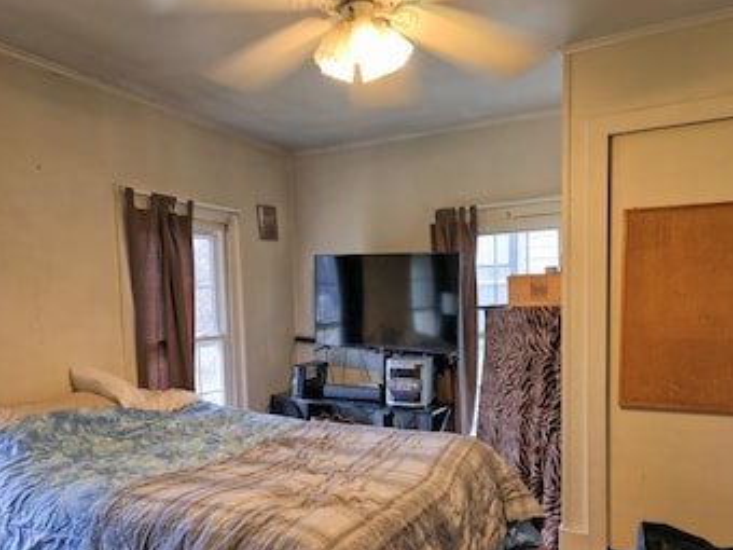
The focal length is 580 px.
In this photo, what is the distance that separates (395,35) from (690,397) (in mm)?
2054

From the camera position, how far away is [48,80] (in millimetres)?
3114

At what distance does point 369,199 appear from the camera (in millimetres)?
4572

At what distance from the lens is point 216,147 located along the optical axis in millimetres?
4167

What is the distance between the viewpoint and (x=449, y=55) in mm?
3006

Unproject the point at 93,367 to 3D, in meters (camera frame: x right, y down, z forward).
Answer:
(-1.49, 0.52, 3.15)

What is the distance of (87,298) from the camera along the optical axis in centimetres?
318

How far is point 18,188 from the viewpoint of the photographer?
115 inches

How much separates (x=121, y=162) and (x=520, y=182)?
2529mm

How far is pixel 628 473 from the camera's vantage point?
2779mm

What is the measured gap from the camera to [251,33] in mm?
2794

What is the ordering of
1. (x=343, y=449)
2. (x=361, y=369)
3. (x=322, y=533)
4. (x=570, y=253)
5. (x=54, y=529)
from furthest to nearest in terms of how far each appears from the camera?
(x=361, y=369)
(x=570, y=253)
(x=343, y=449)
(x=54, y=529)
(x=322, y=533)

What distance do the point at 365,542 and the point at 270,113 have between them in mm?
3030

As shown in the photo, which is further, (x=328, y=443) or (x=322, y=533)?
(x=328, y=443)

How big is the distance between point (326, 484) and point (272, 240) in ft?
9.55

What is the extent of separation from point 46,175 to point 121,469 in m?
1.70

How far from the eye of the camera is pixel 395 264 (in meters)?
4.13

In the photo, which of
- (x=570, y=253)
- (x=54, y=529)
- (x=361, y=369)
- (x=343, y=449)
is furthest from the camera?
(x=361, y=369)

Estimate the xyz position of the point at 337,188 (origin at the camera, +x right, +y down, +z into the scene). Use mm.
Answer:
(-231, -661, 4727)

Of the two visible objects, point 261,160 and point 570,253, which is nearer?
point 570,253

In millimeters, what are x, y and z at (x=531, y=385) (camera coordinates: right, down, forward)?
(949, 643, 3273)

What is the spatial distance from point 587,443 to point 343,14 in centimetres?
224

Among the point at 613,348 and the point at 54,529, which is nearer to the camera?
the point at 54,529
